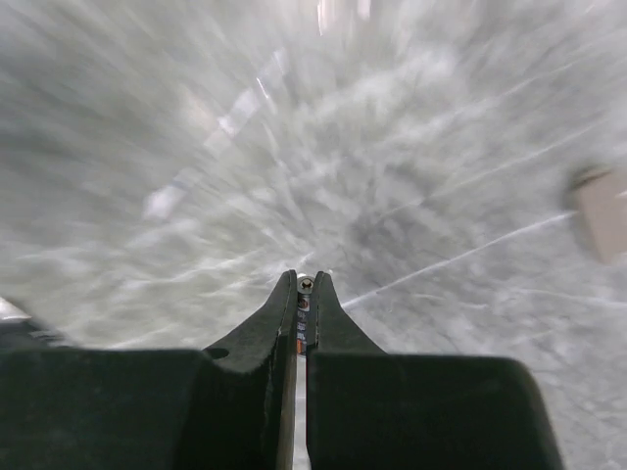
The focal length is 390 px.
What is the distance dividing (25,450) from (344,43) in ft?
0.589

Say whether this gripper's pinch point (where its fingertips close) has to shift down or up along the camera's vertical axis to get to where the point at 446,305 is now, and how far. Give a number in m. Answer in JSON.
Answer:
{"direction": "down", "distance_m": 0.024}

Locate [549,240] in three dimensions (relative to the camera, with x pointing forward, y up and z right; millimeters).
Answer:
(212, -4, 127)

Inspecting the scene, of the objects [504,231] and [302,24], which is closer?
[302,24]

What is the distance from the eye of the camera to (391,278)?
220 millimetres

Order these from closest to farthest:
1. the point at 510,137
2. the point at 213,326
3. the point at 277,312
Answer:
the point at 277,312, the point at 510,137, the point at 213,326

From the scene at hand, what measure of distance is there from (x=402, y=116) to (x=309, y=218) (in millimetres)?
70

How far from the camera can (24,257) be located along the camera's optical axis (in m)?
0.213

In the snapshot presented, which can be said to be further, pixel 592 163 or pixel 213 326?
pixel 213 326

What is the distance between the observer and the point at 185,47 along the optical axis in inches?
6.79

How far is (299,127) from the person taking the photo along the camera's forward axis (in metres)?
0.187

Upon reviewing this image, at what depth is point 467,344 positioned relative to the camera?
0.785ft

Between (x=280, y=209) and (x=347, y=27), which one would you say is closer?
(x=347, y=27)

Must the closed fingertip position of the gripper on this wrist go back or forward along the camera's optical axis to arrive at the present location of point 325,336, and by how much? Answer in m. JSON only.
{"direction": "back", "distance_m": 0.066}

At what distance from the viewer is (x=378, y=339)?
0.237m

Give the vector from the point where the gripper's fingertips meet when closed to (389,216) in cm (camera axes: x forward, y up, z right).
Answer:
(5.7, 2.7, 4.2)

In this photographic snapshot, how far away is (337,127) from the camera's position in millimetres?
187

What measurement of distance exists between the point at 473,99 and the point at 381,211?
0.230 feet

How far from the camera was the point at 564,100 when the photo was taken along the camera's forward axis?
0.602ft

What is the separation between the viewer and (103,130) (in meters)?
0.186

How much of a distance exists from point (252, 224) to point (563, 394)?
236 millimetres

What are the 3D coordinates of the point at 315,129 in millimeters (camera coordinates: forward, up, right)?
(188, 50, -2)

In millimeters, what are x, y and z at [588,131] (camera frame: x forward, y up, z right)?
(189, 50, 133)

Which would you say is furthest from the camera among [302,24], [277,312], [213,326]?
[213,326]

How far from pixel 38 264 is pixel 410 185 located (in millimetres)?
210

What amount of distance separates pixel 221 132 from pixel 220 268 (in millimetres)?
75

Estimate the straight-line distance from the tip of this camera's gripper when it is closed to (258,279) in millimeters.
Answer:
77
